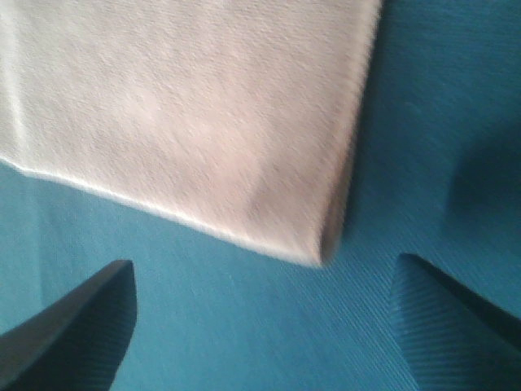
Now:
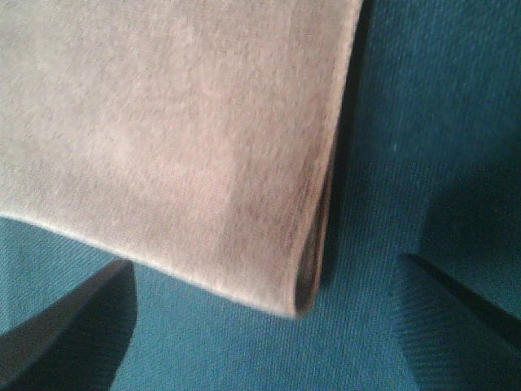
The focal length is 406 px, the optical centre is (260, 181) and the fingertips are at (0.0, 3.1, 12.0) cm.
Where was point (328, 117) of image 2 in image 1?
[354, 79]
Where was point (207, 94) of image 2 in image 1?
[234, 56]
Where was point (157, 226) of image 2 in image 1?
[186, 182]
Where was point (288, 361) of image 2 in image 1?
[309, 309]
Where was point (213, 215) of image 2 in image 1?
[240, 172]
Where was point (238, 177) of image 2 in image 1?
[264, 136]
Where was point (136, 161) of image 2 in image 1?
[164, 121]
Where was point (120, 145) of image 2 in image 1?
[148, 105]
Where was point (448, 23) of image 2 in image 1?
out of view
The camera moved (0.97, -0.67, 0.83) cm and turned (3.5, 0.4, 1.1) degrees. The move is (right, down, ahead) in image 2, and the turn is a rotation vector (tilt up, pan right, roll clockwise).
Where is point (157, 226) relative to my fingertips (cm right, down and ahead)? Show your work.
Match in image 1: (186, 182)
Lens distortion: small
With the camera's turn undone = (186, 182) rotated by (-3.5, -0.4, -1.1) degrees = (183, 208)
Parallax in x = 183 - 157 = 26 px
Pixels from centre = 183 - 260 = -77 px
Depth = (focal length × move right - pixels from centre × move ahead) / parallax = (406 × 0.97 - (-77) × 0.83) / 26 = (393.82 - (-63.91)) / 26 = 457.73 / 26 = 17.6 cm
Right of the camera = (x - centre x) × depth / focal length = (157 - 260) × 17.6 / 406 = -4.5 cm
Down from the camera = (y - centre y) × depth / focal length = (226 - 181) × 17.6 / 406 = 2.0 cm
Offset = (right, down, depth) - fingertips = (-4.5, 2.0, 17.6) - (0.0, 3.1, 12.0) = (-4.5, -1.1, 5.6) cm
Would the fingertips close on that exact spot? no
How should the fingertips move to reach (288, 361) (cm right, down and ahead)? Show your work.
Match in image 1: (309, 309)
Lens distortion: small
With the camera's turn undone = (309, 309) rotated by (-3.5, -0.4, -1.1) degrees = (310, 336)
Parallax in y = 336 - 361 = -25 px
Pixels from centre = 336 - 181 = 155 px
Depth = (focal length × move down - pixels from centre × move ahead) / parallax = (406 × (-0.67) - 155 × 0.83) / (-25) = (-272.02 - 128.65) / (-25) = -400.67 / (-25) = 16.0 cm
Right of the camera = (x - centre x) × depth / focal length = (288 - 260) × 16.0 / 406 = 1.1 cm
Down from the camera = (y - centre y) × depth / focal length = (361 - 181) × 16.0 / 406 = 7.1 cm
Offset = (right, down, depth) - fingertips = (1.1, 7.1, 16.0) - (0.0, 3.1, 12.0) = (1.1, 4.0, 4.0) cm
Would the fingertips close on that exact spot? no
